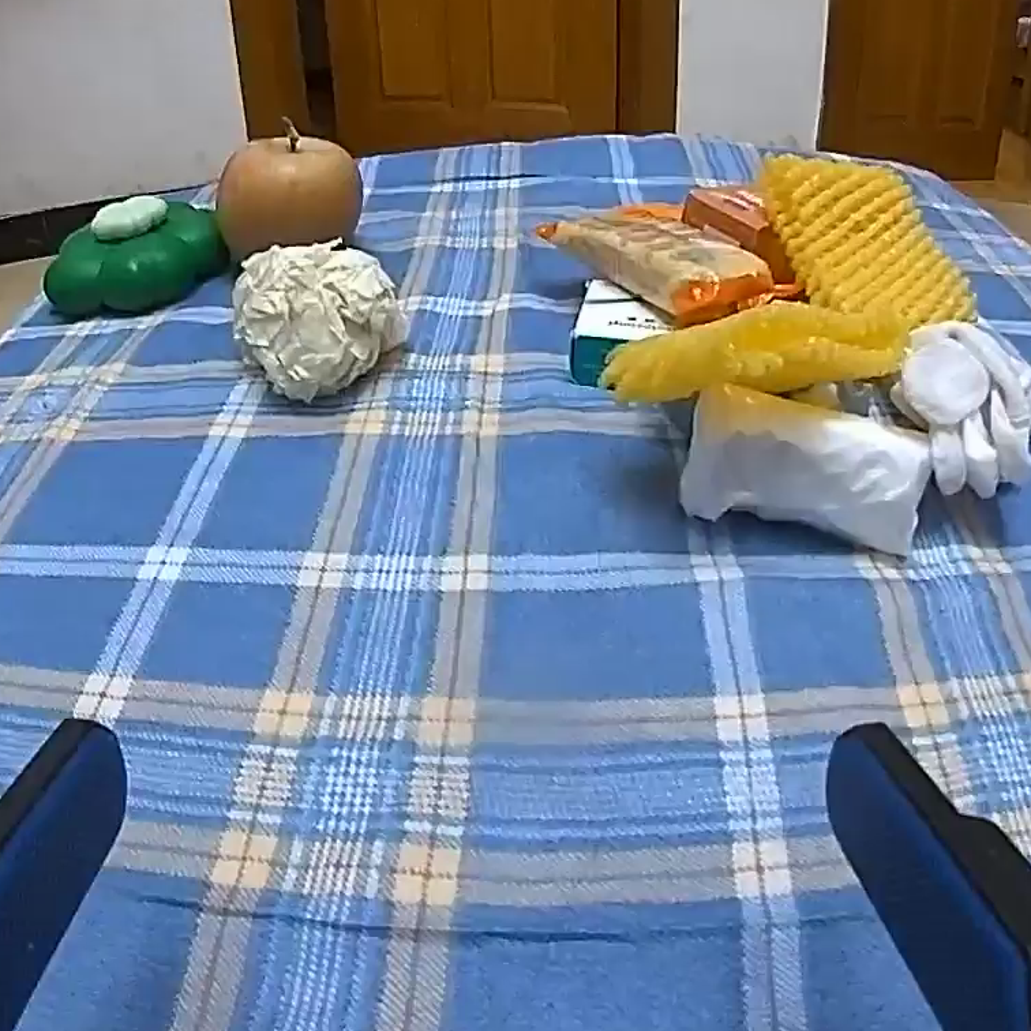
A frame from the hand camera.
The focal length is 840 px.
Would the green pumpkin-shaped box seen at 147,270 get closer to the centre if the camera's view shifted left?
yes
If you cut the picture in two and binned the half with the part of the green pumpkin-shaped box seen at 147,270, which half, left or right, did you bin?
left
